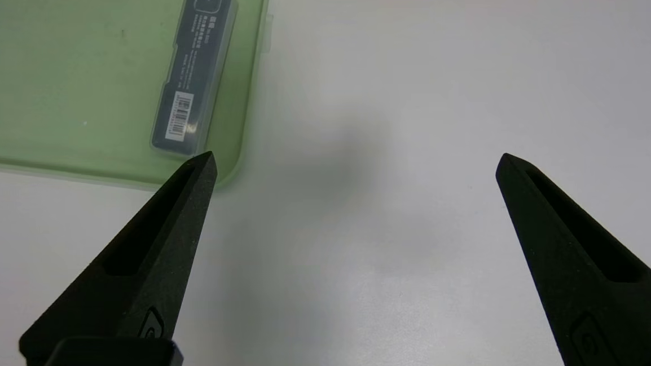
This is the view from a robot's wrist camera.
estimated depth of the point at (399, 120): 26.9 centimetres
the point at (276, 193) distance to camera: 26.4 centimetres
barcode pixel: (179, 116)
